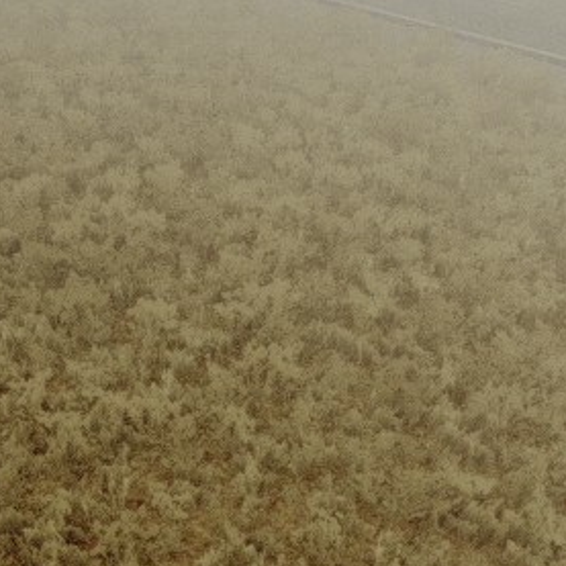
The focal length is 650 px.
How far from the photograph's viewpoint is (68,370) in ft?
20.8

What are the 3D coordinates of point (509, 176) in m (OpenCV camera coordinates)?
(3.65, -1.72, 11.81)

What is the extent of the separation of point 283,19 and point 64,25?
5822 mm

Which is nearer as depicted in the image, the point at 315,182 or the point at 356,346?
the point at 356,346

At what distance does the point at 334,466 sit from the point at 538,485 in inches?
65.7

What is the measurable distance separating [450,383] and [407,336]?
27.7 inches

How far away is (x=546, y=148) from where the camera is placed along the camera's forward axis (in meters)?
12.5

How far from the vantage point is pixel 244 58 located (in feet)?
50.8

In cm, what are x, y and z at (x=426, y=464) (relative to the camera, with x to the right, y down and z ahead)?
(131, 174, 642)

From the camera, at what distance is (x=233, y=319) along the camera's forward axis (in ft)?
23.9

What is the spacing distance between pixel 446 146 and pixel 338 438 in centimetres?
736

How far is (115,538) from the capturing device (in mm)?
4749

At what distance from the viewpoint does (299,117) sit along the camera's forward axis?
11.6 metres

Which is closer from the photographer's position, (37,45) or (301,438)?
(301,438)

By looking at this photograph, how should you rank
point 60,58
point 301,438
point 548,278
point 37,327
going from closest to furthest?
point 301,438 < point 37,327 < point 548,278 < point 60,58

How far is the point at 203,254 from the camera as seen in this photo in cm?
880

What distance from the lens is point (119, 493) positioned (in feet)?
17.2

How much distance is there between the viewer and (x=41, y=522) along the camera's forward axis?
490 cm

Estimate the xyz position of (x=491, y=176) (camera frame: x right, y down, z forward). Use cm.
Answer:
(320, -164, 1124)

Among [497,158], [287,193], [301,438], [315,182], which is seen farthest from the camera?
[497,158]

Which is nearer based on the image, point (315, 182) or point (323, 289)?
point (323, 289)

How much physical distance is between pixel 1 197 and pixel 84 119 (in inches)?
107

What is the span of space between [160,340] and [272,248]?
6.94ft
